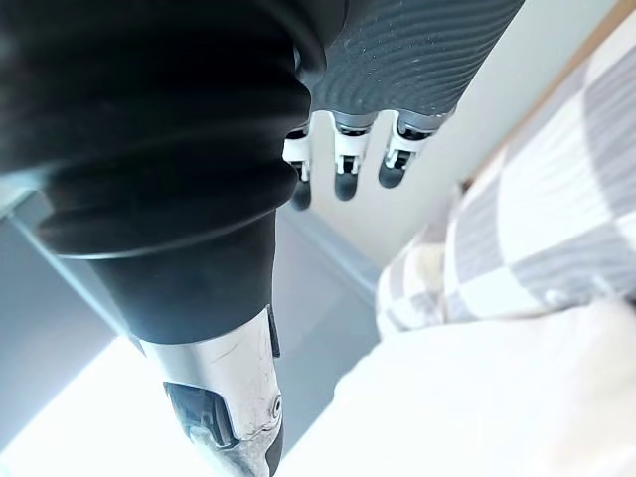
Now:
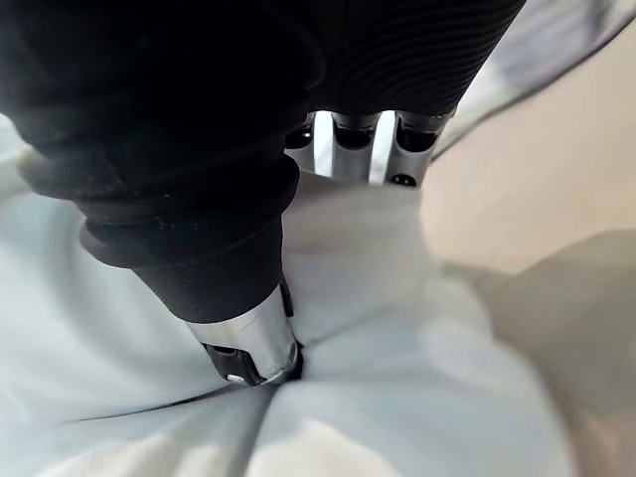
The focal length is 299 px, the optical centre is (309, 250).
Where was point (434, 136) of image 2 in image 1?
on the gripper
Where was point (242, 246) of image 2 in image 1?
on the gripper
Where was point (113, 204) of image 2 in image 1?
on the gripper
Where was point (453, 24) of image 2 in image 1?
on the gripper
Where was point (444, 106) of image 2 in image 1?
on the gripper
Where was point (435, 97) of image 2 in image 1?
on the gripper
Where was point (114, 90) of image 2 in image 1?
on the gripper
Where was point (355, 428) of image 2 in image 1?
out of view
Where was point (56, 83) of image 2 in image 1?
on the gripper
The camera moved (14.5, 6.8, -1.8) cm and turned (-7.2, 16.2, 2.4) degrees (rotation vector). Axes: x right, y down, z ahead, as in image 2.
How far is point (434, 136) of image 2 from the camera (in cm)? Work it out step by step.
Match in image 1: it moves with the camera, so can't triangulate
Estimated depth ≈ 10.9 cm
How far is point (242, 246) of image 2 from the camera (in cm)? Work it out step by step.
Match in image 1: it moves with the camera, so can't triangulate
Estimated depth ≈ 6.5 cm
